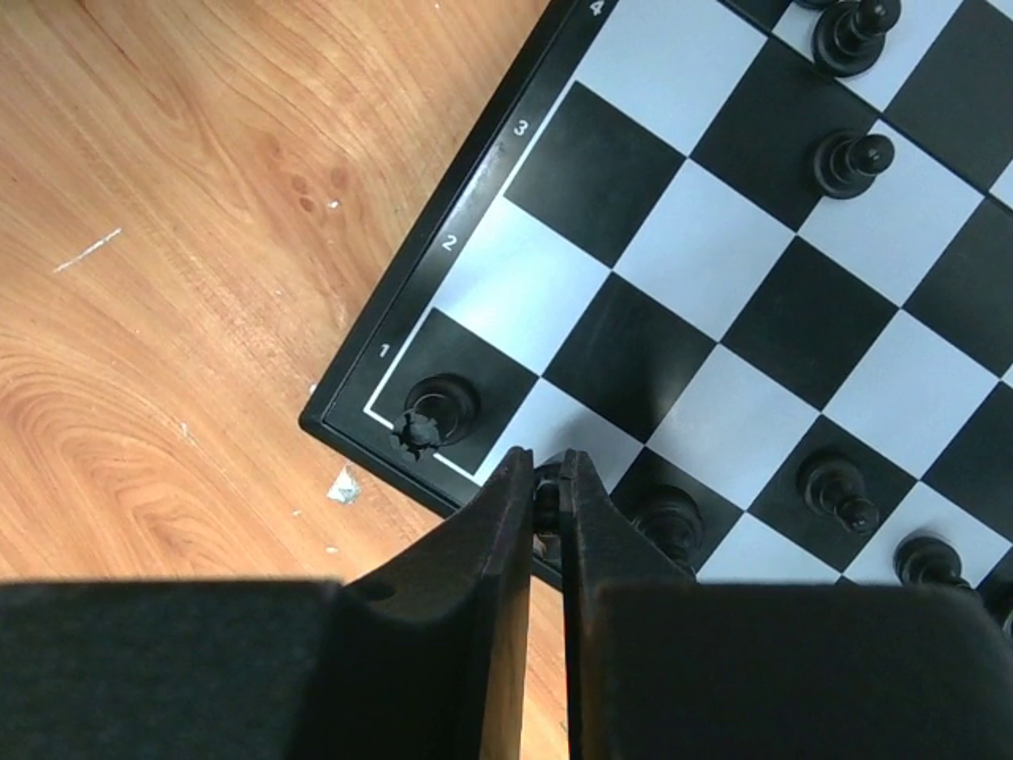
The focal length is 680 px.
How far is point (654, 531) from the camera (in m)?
0.164
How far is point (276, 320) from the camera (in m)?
0.187
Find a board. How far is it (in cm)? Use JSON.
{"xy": [977, 325], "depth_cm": 16.5}
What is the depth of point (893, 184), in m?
0.159
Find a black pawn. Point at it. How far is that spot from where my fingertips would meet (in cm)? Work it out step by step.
Where the fingertips would meet: pixel (550, 465), depth ≈ 14.9 cm
Black pawn: pixel (847, 38), depth ≈ 14.6 cm
Forward = object depth - fingertip depth = 14.6 - 14.9 = -0.3 cm
Right of the fingertips ≈ 6.4 cm
Down from the fingertips ≈ -9.2 cm
Straight-line distance = √(forward² + right² + down²) = √((-0.3)² + 6.4² + (-9.2)²) = 11.2 cm
